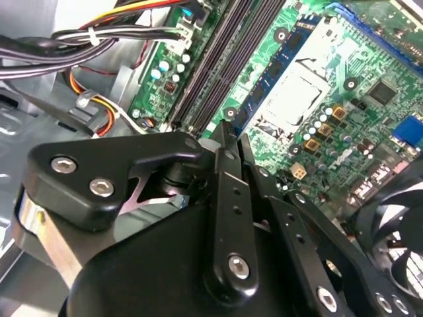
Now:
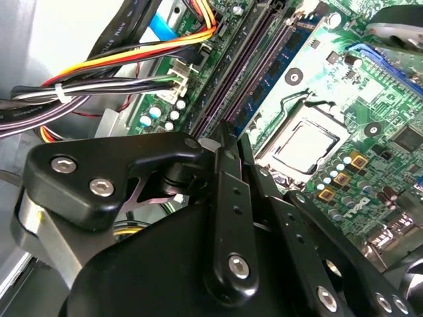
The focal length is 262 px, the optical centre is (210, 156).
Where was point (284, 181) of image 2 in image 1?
[275, 133]
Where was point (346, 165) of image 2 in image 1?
[328, 117]
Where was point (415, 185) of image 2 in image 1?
[389, 137]
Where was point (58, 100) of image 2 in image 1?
[89, 43]
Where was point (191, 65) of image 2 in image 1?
[195, 22]
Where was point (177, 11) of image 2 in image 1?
out of view
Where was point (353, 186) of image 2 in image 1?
[336, 138]
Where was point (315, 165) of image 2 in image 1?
[301, 117]
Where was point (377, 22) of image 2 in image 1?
out of view
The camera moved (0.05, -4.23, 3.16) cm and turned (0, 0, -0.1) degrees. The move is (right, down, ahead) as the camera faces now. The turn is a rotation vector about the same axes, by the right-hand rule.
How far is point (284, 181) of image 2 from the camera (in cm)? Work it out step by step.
Match in image 1: (275, 133)
Lens distortion: small
With the camera's turn undone = (275, 133) rotated by (0, 0, 0.1) degrees = (275, 133)
Disparity in y = 133 - 181 = -48 px
Pixels from centre = 133 - 156 = -23 px
Depth = (focal length × move down - pixels from centre × move ahead) / disparity = (262 × (-4.23) - (-23) × 3.16) / (-48) = (-1108.26 - (-72.68)) / (-48) = -1035.58 / (-48) = 21.6 cm
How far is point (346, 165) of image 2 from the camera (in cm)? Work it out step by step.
Match in image 1: (328, 117)
Lens distortion: small
With the camera's turn undone = (328, 117) rotated by (0, 0, 0.1) degrees = (328, 117)
Disparity in y = 117 - 165 = -48 px
Pixels from centre = 117 - 156 = -39 px
Depth = (focal length × move down - pixels from centre × move ahead) / disparity = (262 × (-4.23) - (-39) × 3.16) / (-48) = (-1108.26 - (-123.24)) / (-48) = -985.02 / (-48) = 20.5 cm
